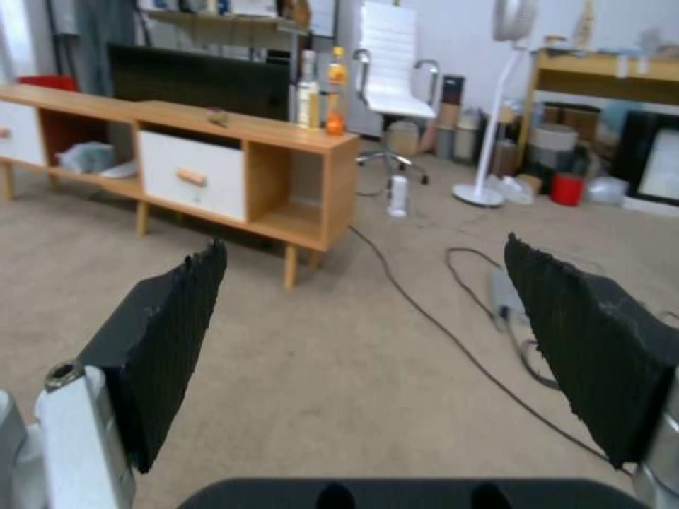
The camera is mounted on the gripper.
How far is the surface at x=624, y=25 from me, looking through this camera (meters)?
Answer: about 2.995 m
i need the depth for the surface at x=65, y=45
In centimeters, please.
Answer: about 307.1 cm
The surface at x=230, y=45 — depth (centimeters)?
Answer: about 268.1 cm
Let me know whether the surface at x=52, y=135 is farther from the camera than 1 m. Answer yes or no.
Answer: yes
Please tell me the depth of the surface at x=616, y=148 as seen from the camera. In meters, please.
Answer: about 2.792 m
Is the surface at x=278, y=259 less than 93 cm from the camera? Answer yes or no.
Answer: no
